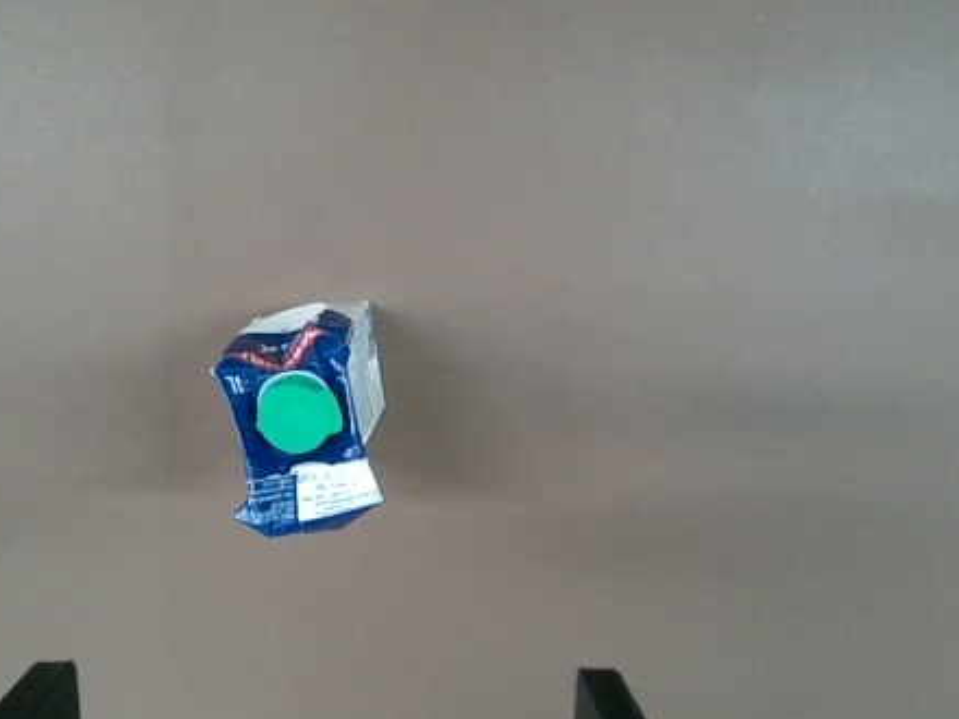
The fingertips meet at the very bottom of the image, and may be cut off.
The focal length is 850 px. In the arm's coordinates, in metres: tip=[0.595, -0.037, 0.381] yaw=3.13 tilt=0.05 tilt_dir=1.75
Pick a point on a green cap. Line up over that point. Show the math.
Green cap: at (301, 412)
Where the gripper would land: (356, 455)
Error right in the picture ≈ -0.021 m
Error up in the picture ≈ 0.018 m
Picture right, in the arm's axes = (cos(yaw), sin(yaw)) = (cos(3.13), sin(3.13)) = (-1.000, 0.012)
Picture up, in the arm's axes = (-sin(yaw), cos(yaw)) = (-0.012, -1.000)
Move = error right × picture right + error up × picture up = -0.021 × (-1.000, 0.012) + 0.018 × (-0.012, -1.000) = (0.021, -0.018) m
Target = tip + move = (0.595, -0.037) + (0.021, -0.018) = (0.616, -0.055) m
Distance to move = √(0.021² + (-0.018)²) = 0.028 m
Lined up already (within 0.02 m)? 0.028 ≥ 0.02, so no
